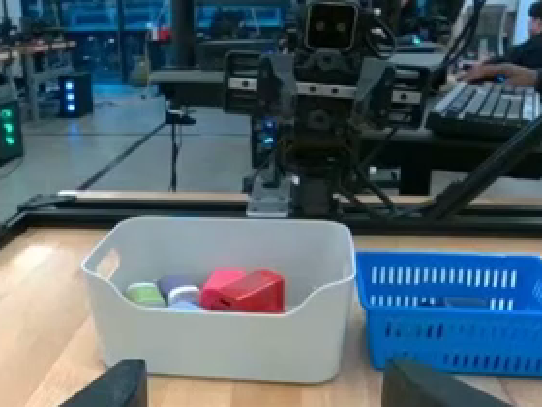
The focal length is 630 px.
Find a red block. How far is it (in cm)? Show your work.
Pixel: (252, 293)
Edge pixels: (218, 288), (284, 292)
Apparent span = √((284 - 218)² + (292 - 288)²) = 66 px
Physical span ≈ 5.2 cm
Distance from the camera = focal length × physical span / apparent span = 630 × 5.2 / 66 = 49.6 cm
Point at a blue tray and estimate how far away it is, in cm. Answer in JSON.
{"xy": [477, 313], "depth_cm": 42.0}
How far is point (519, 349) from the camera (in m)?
0.43
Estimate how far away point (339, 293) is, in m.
0.41
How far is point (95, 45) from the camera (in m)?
5.06
